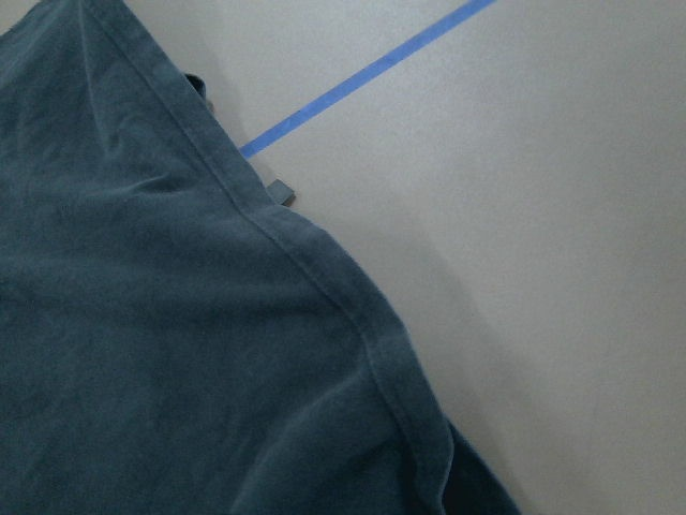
- camera distance difference the surface at column 340, row 50 vs the surface at column 280, row 471: 3.5 inches
- farther from camera (the surface at column 114, row 184 vs the surface at column 438, row 373): the surface at column 114, row 184
- the surface at column 351, row 354 distance to camera: 9.2 inches
- spatial distance the surface at column 280, row 471 to the surface at column 438, row 373: 3.5 inches
- true distance the surface at column 351, row 354 to the surface at column 284, row 475: 2.4 inches
- viewer distance to the surface at column 267, row 112: 12.5 inches
